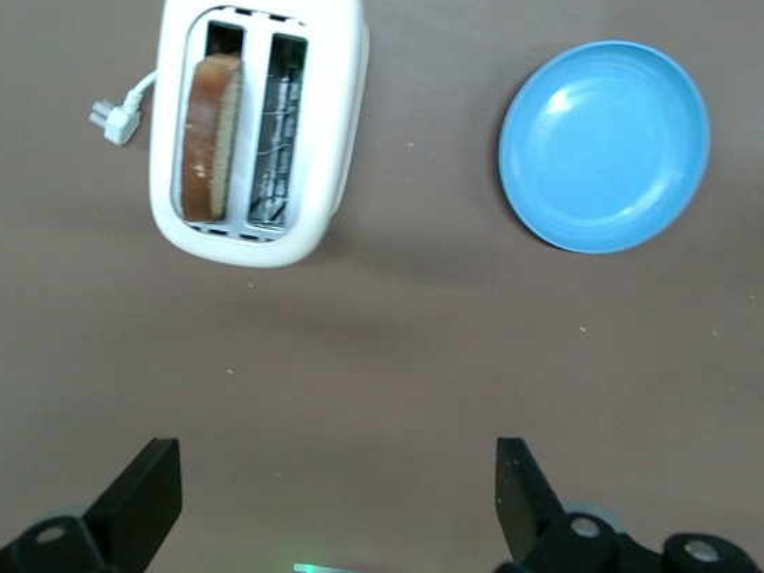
How much further along its pointing direction must the tool tip go to reach the level of the toaster? Report lengths in cm.
Answer: Around 20 centimeters
I'd like to know the vertical offset, gripper frame, from my fingers' line to the toaster. Report lengths in cm.
Answer: 18 centimeters up
how much left or right till im lined up with the toaster
Report lengths in cm.
Answer: 6 centimeters left
